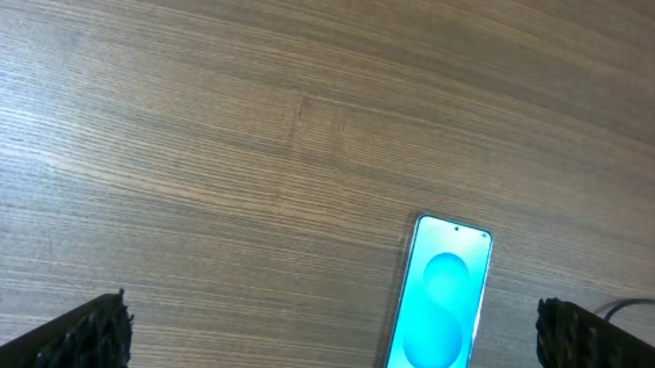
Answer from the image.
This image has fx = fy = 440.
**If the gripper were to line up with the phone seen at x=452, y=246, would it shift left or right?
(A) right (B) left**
(A) right

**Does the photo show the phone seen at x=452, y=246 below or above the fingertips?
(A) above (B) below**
(A) above

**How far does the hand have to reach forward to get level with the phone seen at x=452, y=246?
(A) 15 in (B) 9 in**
(B) 9 in

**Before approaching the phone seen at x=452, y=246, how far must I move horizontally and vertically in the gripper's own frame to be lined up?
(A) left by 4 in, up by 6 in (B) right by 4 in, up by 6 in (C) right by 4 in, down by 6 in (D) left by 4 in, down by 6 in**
(C) right by 4 in, down by 6 in

